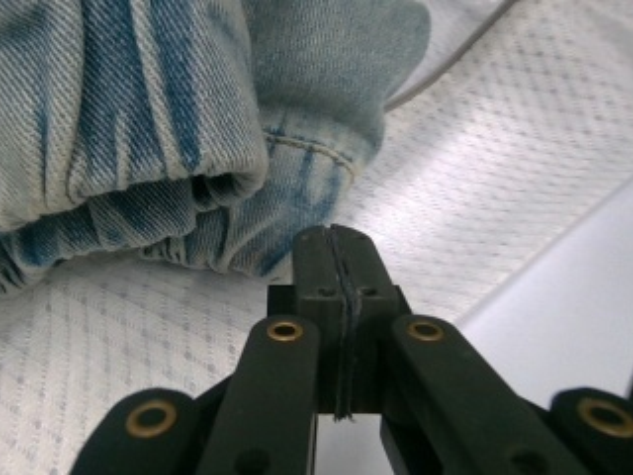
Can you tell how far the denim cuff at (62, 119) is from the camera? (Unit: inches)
3.2 inches from the camera.
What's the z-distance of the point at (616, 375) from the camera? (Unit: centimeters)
13.1 centimeters, roughly.
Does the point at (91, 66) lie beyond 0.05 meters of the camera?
yes
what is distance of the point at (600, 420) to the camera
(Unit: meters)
It's about 0.058 meters away.
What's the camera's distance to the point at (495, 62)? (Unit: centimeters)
It's 19.8 centimeters away.
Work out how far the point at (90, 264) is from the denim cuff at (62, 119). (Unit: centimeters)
Somewhere around 5.9 centimeters.
